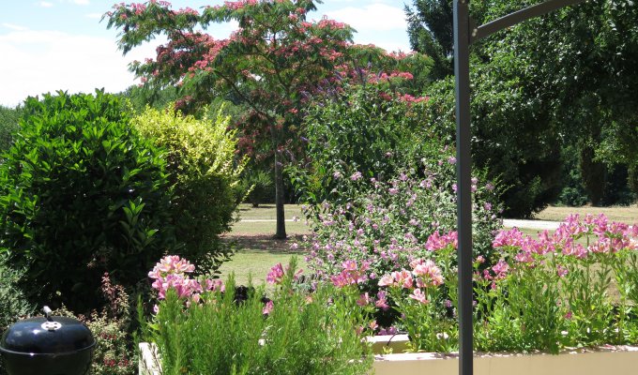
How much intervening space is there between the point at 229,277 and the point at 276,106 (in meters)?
13.1

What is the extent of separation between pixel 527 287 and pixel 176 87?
42.4 ft

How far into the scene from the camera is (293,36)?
1521 cm

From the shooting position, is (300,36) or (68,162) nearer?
(68,162)

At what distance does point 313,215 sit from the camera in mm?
6453

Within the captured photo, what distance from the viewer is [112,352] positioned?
178 inches

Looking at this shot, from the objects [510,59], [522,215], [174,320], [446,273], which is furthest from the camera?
[522,215]

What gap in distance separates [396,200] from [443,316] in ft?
5.22

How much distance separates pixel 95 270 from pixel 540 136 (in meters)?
6.02

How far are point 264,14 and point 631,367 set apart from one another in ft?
40.0

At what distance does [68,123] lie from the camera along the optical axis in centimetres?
539

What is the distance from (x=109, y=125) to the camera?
5332mm

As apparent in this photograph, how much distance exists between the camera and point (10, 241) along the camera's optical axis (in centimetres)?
523

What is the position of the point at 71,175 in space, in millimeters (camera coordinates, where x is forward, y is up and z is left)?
(5168, 88, 1862)

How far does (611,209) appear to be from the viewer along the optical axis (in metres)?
24.3

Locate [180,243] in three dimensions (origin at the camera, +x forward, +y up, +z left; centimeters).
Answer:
(554, -45, 112)

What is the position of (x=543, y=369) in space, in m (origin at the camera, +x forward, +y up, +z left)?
(3.93, -1.04, -1.29)

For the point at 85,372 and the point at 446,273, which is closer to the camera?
the point at 85,372

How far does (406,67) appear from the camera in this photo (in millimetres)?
15648

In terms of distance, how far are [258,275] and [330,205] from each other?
366cm

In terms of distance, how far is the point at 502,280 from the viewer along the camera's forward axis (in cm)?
437

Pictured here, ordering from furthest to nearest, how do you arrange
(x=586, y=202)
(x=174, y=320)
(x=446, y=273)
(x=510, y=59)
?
1. (x=586, y=202)
2. (x=510, y=59)
3. (x=446, y=273)
4. (x=174, y=320)

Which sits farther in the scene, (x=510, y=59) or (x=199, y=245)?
(x=510, y=59)
